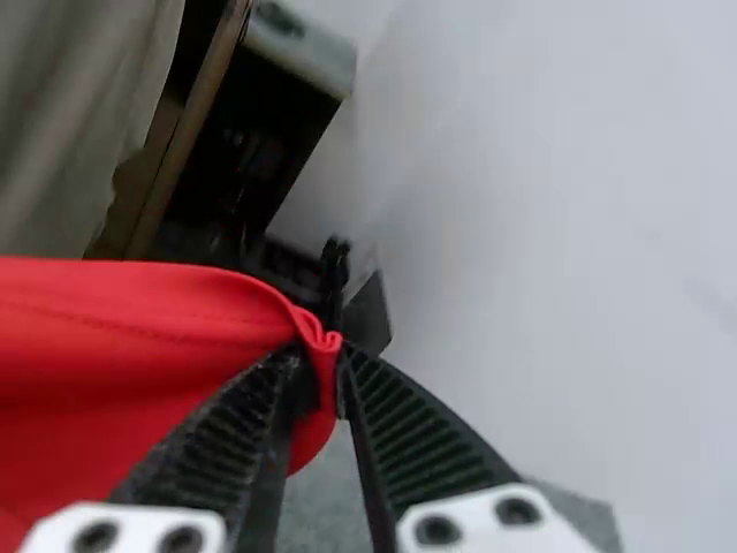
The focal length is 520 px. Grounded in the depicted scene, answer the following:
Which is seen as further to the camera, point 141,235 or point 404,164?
point 404,164

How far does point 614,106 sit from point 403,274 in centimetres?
46.5

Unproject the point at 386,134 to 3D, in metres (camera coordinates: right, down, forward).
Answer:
(0.058, -0.321, 1.251)

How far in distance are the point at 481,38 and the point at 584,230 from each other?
57.9cm

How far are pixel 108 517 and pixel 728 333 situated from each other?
21.15 inches

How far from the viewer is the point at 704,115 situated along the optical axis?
57.5cm

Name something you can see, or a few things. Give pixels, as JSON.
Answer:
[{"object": "red shirt", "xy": [126, 368]}]

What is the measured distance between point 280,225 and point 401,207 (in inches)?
17.60

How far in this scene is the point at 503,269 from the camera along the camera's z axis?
2.488 feet

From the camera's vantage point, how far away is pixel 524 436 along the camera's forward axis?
2.005 feet

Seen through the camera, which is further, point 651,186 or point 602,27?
point 602,27

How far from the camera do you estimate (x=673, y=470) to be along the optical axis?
465 mm

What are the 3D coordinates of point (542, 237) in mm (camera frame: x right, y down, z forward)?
(246, -42, 713)

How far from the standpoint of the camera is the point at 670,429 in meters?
0.480

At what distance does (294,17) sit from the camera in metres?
1.200

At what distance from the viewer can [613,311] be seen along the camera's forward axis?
57.7 cm

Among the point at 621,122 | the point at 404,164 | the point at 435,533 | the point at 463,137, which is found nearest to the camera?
the point at 435,533

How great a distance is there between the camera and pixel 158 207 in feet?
3.220
